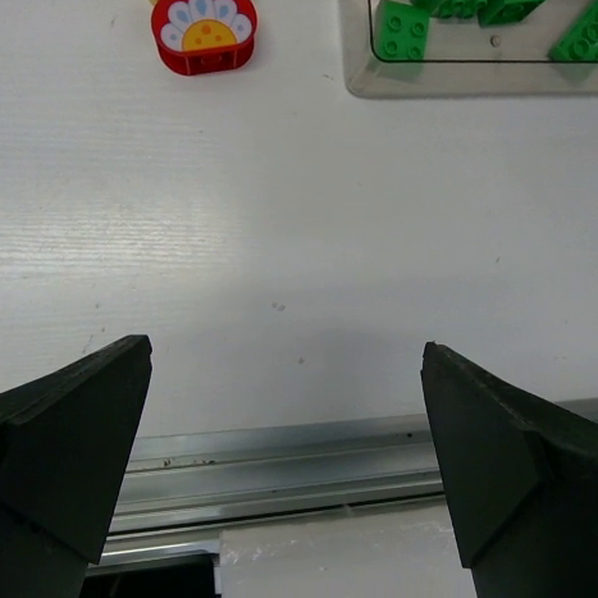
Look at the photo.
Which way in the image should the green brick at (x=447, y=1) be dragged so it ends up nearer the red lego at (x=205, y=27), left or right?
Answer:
left
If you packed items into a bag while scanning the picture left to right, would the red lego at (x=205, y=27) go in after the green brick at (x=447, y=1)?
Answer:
no
